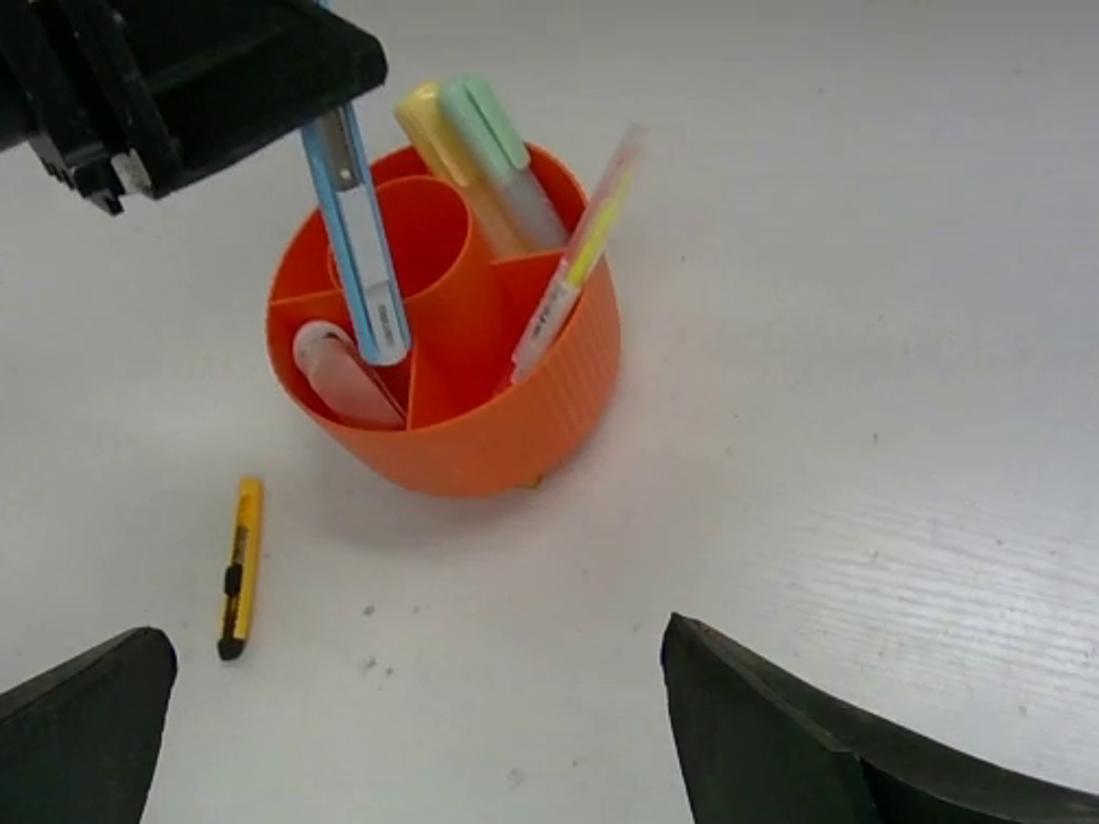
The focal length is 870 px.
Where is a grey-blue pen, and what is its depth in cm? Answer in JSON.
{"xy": [355, 243], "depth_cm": 28.1}
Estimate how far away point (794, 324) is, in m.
0.397
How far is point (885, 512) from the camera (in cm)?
35.5
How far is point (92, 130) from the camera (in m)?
0.204
